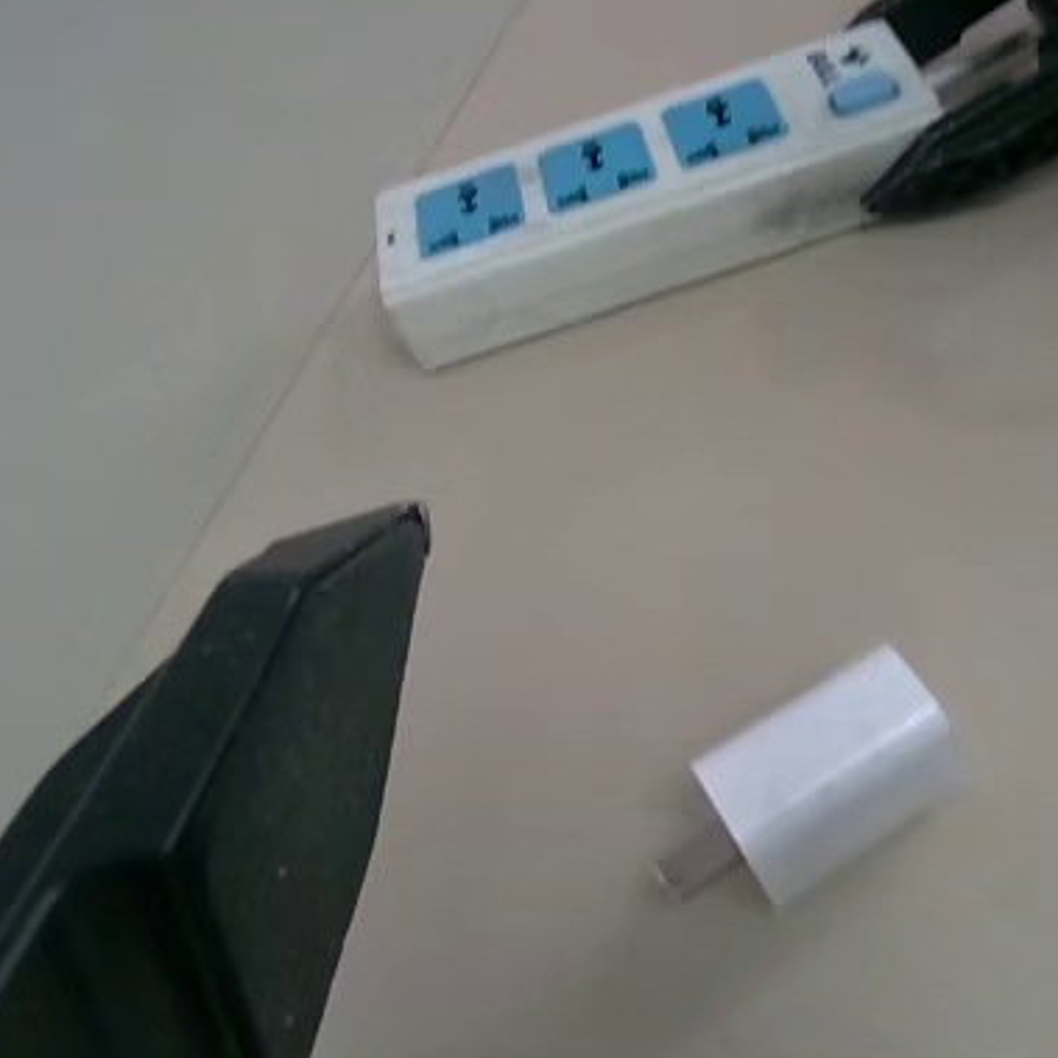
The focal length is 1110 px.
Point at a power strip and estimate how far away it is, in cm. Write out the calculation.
Pixel: (716, 177)
Edge pixels: (380, 292), (936, 99)
Size in the image = √((936 - 380)² + (292 - 99)²) = 589 px
Physical size ≈ 17.2 cm
Depth = focal length × physical size / size in the image = 1110 × 17.2 / 589 = 32.4 cm
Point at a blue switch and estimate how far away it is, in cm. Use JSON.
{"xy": [863, 93], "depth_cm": 32.2}
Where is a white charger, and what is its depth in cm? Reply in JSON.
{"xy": [844, 763], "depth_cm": 20.4}
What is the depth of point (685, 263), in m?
0.340
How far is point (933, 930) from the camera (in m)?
0.212
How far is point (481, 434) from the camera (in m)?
0.327
